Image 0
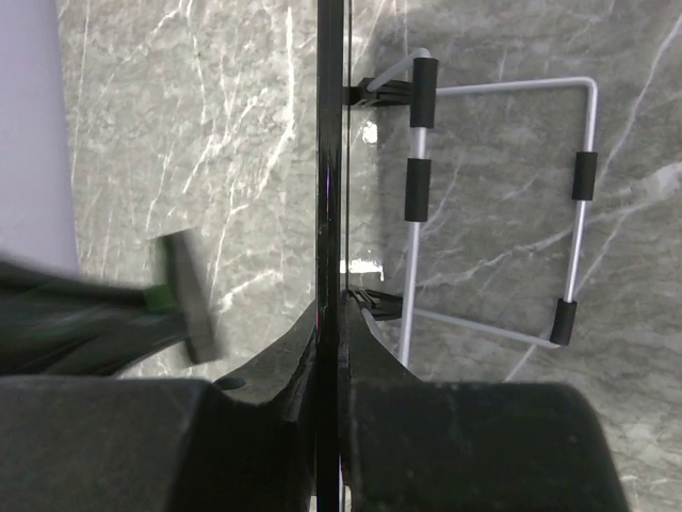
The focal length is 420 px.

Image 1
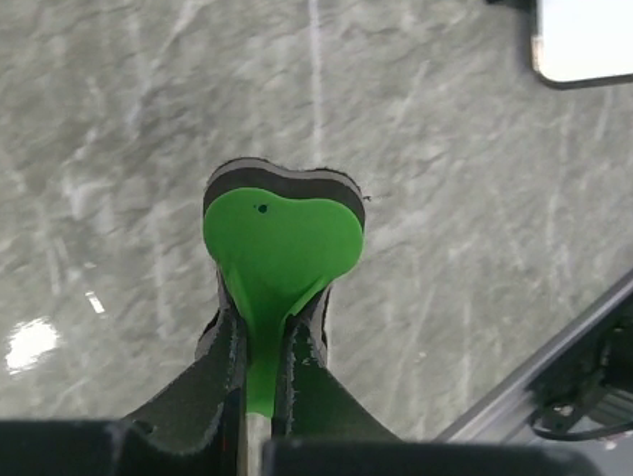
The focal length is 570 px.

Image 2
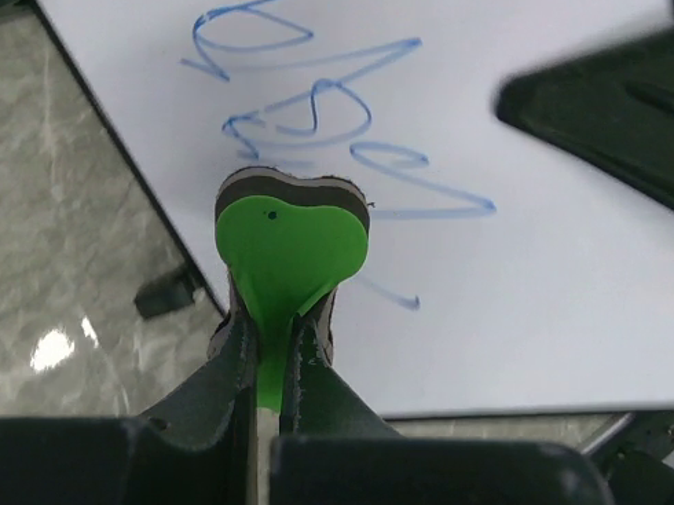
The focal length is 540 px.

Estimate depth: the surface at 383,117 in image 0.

11.8 inches, roughly.

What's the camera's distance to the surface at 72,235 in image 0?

Roughly 27.0 inches from the viewpoint.

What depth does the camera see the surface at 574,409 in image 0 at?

Estimated at 1.3 inches.

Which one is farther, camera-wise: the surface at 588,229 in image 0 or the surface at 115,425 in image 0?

It would be the surface at 588,229 in image 0.

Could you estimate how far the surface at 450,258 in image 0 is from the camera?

11.3 inches or so.

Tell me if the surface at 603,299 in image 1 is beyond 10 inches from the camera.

Yes.

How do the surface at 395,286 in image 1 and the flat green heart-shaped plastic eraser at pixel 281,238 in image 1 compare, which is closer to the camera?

The flat green heart-shaped plastic eraser at pixel 281,238 in image 1 is in front.

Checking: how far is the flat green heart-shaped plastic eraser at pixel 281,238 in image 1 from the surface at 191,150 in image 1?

~7.9 inches

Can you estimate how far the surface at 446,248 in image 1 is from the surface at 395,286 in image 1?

~2.0 inches

